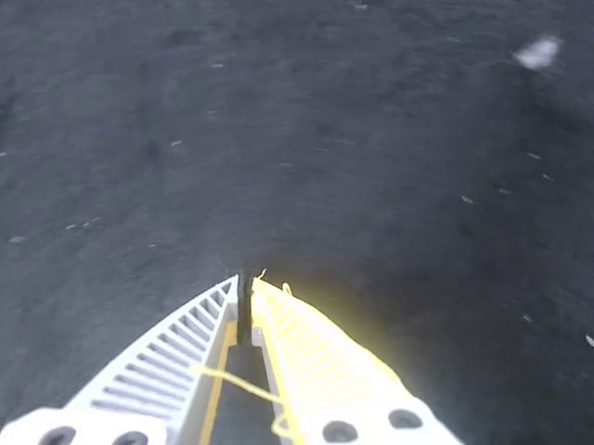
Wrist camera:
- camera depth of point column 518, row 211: 13.9 cm.
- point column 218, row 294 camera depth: 11.6 cm.
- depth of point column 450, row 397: 13.5 cm.
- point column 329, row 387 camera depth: 8.3 cm.
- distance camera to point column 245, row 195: 14.1 cm.
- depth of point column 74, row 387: 14.0 cm.
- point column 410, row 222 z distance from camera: 13.9 cm.
